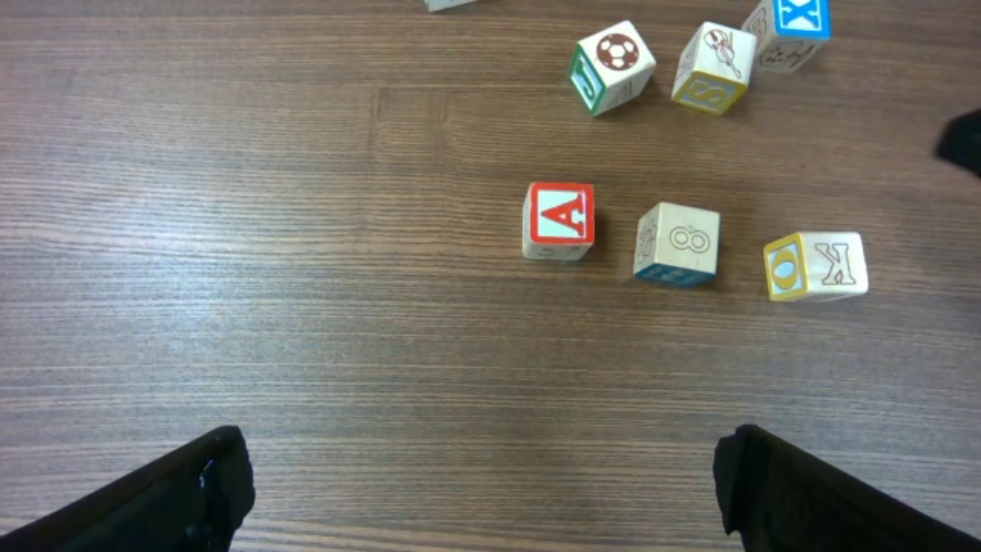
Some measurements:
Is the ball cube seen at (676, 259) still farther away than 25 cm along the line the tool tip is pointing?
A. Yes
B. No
B
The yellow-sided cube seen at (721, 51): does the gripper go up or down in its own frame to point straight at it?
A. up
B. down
A
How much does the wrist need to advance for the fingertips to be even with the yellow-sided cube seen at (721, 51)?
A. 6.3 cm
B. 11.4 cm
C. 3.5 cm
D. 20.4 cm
D
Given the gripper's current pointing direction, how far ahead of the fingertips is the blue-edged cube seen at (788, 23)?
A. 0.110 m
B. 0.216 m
B
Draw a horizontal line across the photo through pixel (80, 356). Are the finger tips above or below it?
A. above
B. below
B
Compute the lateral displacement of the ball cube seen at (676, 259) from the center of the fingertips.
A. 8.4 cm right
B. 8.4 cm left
A
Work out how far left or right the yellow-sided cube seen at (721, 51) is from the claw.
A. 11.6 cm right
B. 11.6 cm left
A
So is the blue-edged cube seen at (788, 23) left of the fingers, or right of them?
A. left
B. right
B
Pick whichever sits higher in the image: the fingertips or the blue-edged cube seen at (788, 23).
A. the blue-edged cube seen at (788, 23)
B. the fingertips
A
